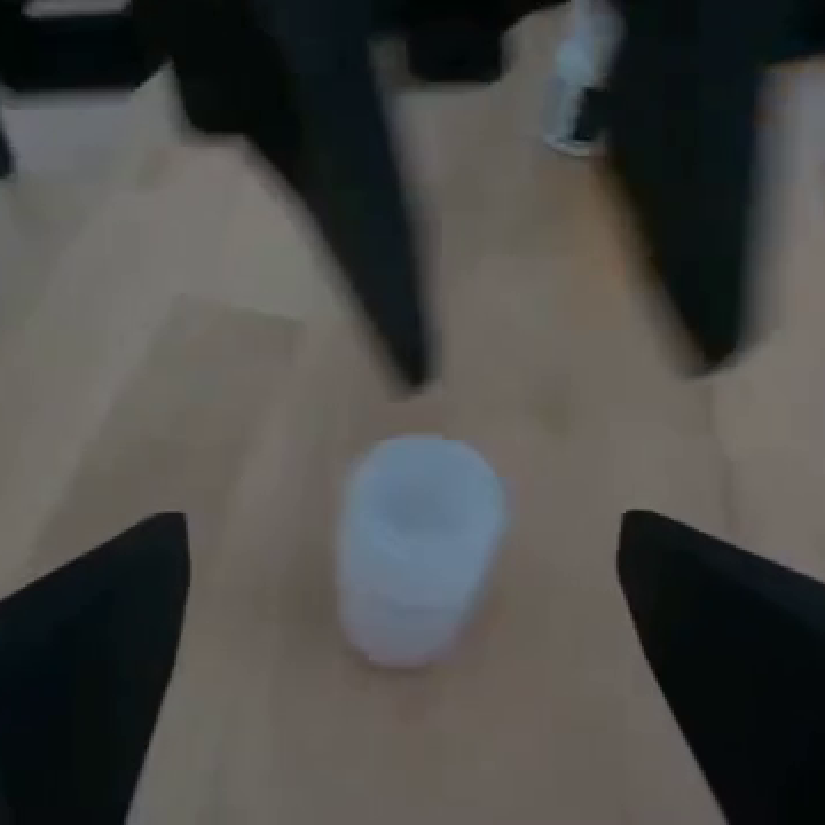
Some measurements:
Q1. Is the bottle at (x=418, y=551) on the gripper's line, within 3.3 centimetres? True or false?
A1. True.

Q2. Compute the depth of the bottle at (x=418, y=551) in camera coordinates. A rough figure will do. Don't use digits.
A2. Fifteen centimetres.

